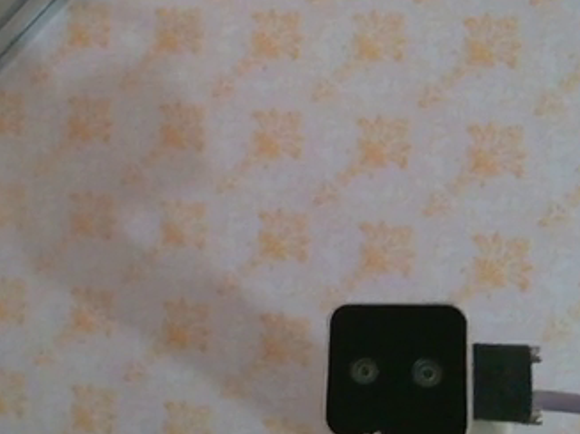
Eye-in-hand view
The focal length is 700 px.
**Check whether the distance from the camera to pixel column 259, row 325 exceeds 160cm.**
Nope

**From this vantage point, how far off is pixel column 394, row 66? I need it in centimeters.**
About 63.6cm from the camera.

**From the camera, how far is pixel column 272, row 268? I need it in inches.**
The depth is 25.1in.

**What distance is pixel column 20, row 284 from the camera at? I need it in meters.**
Approximately 0.669m.

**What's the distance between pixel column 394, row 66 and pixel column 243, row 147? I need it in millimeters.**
About 152mm apart.

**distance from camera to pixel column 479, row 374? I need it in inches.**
It's about 8.1in away.

